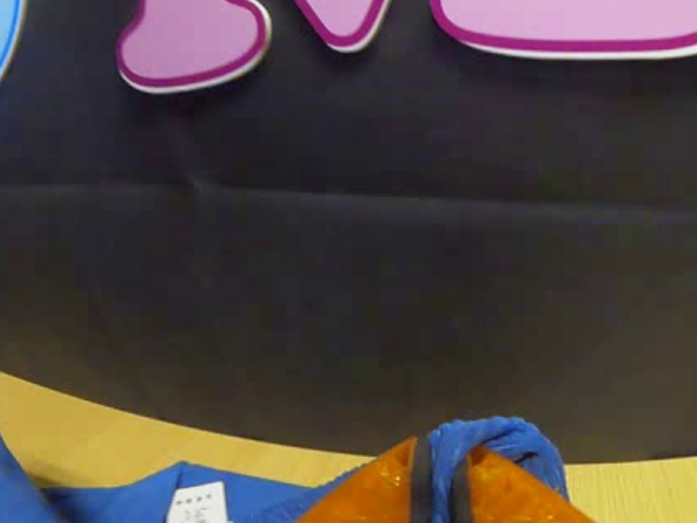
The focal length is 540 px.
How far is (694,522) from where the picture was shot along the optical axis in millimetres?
245

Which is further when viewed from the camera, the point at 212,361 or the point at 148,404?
the point at 148,404

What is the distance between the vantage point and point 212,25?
26.3 centimetres

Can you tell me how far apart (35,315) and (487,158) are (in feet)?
1.461

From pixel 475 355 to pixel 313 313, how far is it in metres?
0.105

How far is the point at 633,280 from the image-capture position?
0.255m

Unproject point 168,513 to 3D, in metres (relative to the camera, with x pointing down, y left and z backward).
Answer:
(0.210, 0.140, -0.334)

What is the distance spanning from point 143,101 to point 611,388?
0.357m

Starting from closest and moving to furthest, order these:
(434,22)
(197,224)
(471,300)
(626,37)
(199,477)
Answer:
(626,37) < (434,22) < (471,300) < (197,224) < (199,477)

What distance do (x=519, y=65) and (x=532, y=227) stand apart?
9.4 cm

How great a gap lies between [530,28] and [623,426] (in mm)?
286

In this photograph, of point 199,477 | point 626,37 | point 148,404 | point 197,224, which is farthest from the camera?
point 148,404

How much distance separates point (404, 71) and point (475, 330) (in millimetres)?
170

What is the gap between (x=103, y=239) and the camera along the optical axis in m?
0.368

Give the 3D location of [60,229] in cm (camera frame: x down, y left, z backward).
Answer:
(-2.4, 23.3, -38.0)

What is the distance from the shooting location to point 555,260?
26.4cm

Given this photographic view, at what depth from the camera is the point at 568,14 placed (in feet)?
0.655

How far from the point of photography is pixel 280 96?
0.271 metres

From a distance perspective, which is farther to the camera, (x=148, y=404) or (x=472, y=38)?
(x=148, y=404)

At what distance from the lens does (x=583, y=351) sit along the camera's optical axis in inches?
11.28

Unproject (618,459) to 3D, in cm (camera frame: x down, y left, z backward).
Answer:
(16.7, -18.6, -32.1)

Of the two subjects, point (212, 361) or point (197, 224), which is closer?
point (197, 224)

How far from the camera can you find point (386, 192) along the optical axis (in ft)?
0.910
